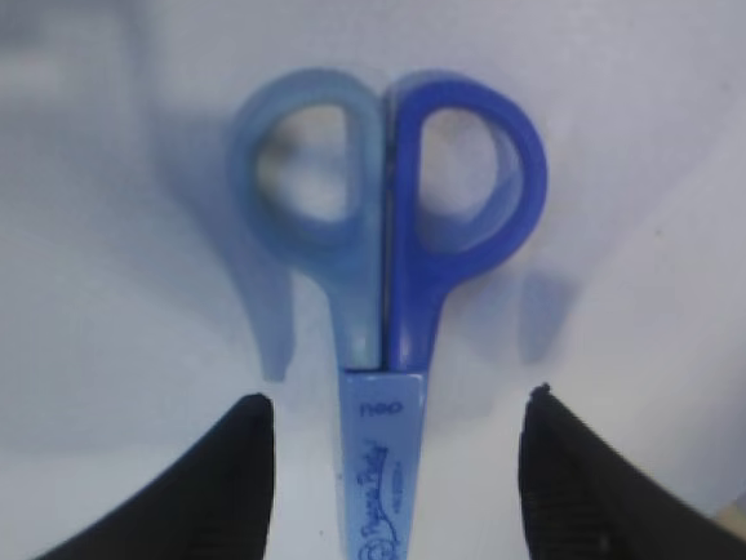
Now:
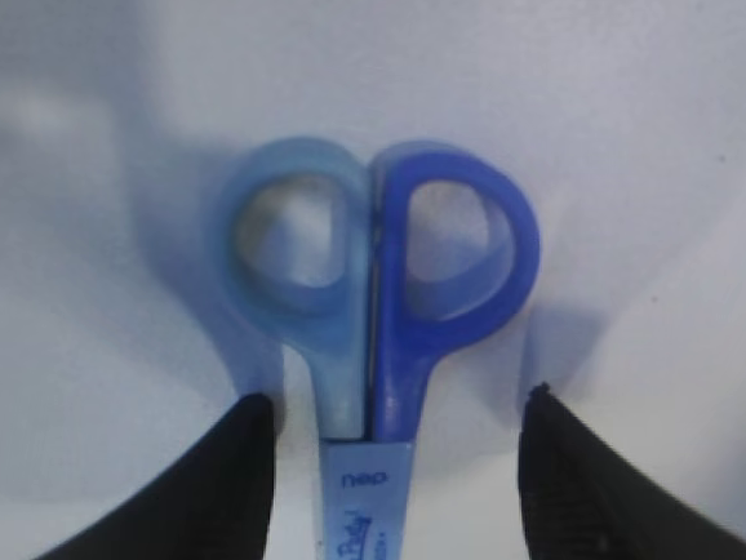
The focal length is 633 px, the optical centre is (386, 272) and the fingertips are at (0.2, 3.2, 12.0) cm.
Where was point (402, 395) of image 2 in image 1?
[416, 326]
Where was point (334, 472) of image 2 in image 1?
[353, 402]
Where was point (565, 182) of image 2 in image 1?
[570, 110]
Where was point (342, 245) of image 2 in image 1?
[357, 177]
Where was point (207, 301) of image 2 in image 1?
[229, 234]
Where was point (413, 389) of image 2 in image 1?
[426, 320]
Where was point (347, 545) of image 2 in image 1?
[366, 474]
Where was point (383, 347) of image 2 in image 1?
[398, 278]
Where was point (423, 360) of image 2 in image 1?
[436, 292]
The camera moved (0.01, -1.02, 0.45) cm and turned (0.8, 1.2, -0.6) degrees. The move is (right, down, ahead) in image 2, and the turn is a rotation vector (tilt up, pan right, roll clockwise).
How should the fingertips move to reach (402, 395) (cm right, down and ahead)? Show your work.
Same point in image 1: (416, 326)
Lens distortion: small
Without the rotation = (416, 326) rotated by (-0.8, -1.2, 0.6) degrees = (402, 335)
Shift in y = 335 - 395 = -60 px
Pixels from centre = 335 - 272 = 63 px
Depth = (focal length × move down - pixels from centre × move ahead) / shift = (633 × (-1.02) - 63 × 0.45) / (-60) = (-645.66 - 28.35) / (-60) = -674.01 / (-60) = 11.2 cm
Right of the camera = (x - centre x) × depth / focal length = (402 - 386) × 11.2 / 633 = 0.3 cm
Down from the camera = (y - centre y) × depth / focal length = (395 - 272) × 11.2 / 633 = 2.2 cm
Offset = (right, down, depth) - fingertips = (0.3, 2.2, 11.2) - (0.2, 3.2, 12.0) = (0.1, -1.0, -0.8) cm
Is that point where the fingertips would close? maybe
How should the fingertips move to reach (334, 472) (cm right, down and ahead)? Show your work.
Same point in image 1: (353, 402)
Lens distortion: small
Without the rotation = (353, 402) rotated by (-0.8, -1.2, 0.6) degrees = (338, 411)
Shift in y = 411 - 472 = -61 px
Pixels from centre = 411 - 272 = 139 px
Depth = (focal length × move down - pixels from centre × move ahead) / shift = (633 × (-1.02) - 139 × 0.45) / (-61) = (-645.66 - 62.55) / (-61) = -708.21 / (-61) = 11.6 cm
Right of the camera = (x - centre x) × depth / focal length = (334 - 386) × 11.6 / 633 = -1.0 cm
Down from the camera = (y - centre y) × depth / focal length = (472 - 272) × 11.6 / 633 = 3.7 cm
Offset = (right, down, depth) - fingertips = (-1.0, 3.7, 11.6) - (0.2, 3.2, 12.0) = (-1.2, 0.5, -0.4) cm
Is that point where the fingertips would close? yes
